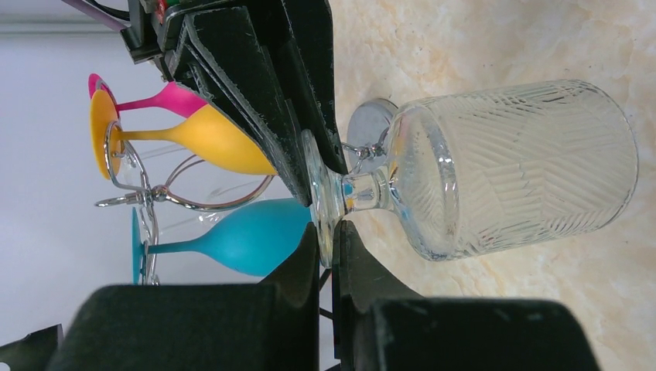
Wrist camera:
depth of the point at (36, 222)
~64.1 centimeters
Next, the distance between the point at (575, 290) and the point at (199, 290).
~35.7 centimeters
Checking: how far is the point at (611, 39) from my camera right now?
~23.6 centimeters
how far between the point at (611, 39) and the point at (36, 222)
~89.2 centimeters
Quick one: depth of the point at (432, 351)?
~3.0 centimeters
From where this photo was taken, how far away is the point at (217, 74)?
~11.6 centimeters
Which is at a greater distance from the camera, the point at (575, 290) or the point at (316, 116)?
The point at (575, 290)
